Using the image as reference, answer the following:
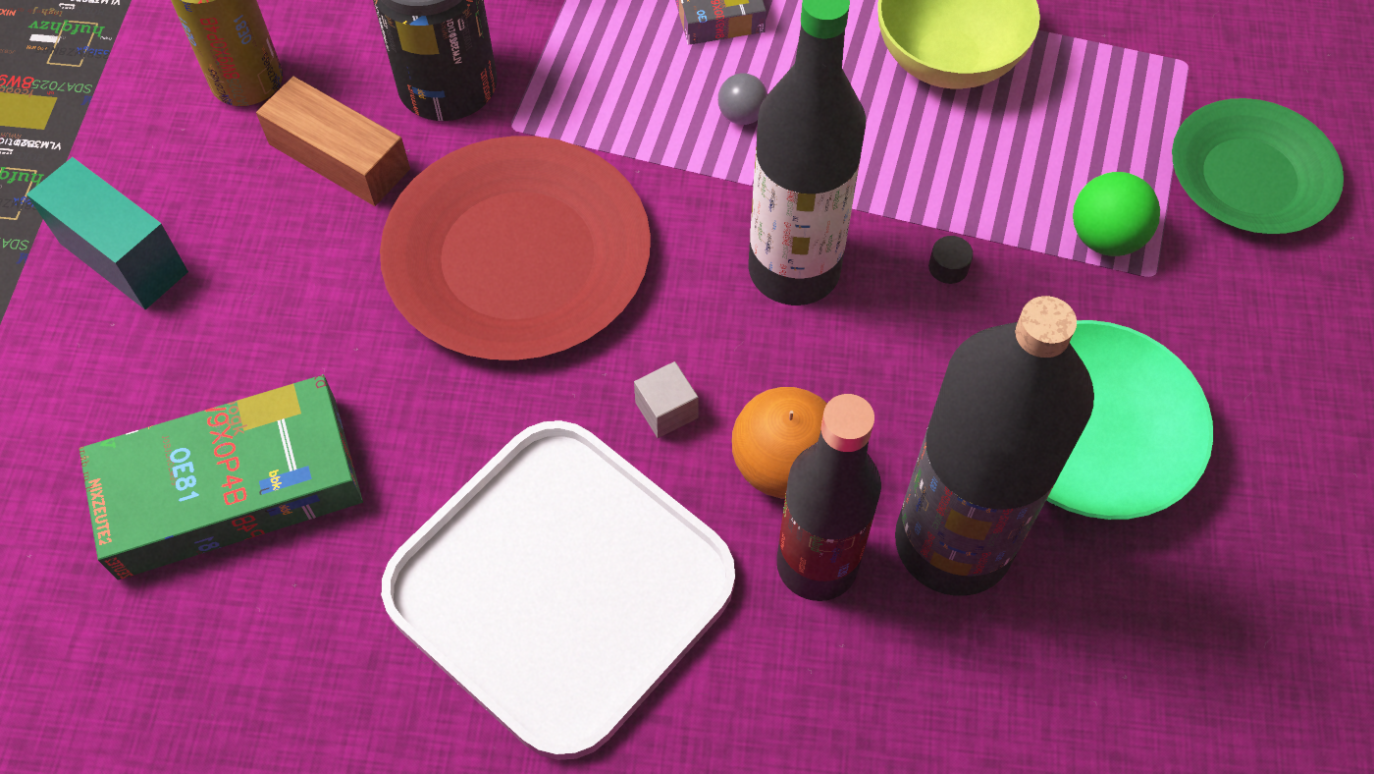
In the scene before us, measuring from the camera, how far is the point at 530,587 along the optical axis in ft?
3.364

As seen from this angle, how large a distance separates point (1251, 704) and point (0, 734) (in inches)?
34.06

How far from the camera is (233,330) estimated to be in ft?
3.716

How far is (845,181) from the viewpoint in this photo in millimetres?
1014

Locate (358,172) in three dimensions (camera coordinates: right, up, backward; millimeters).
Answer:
(-267, 174, -1154)

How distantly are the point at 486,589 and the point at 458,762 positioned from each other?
0.124 meters

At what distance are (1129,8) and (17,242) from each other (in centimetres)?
171.3

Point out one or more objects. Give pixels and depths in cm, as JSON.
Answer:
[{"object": "box", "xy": [218, 477], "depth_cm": 102.6}]

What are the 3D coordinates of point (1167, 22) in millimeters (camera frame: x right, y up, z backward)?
(435, 330, -1287)

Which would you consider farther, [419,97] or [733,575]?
[419,97]

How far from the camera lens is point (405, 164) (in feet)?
3.930

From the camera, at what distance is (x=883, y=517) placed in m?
1.055

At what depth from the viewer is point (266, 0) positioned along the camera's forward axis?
130.1cm

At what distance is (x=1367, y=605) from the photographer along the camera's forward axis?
102.2 cm

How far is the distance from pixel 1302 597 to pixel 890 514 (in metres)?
0.300

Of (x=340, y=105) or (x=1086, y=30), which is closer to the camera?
(x=340, y=105)

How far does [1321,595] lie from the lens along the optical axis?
3.363 ft

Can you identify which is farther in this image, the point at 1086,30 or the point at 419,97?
the point at 1086,30
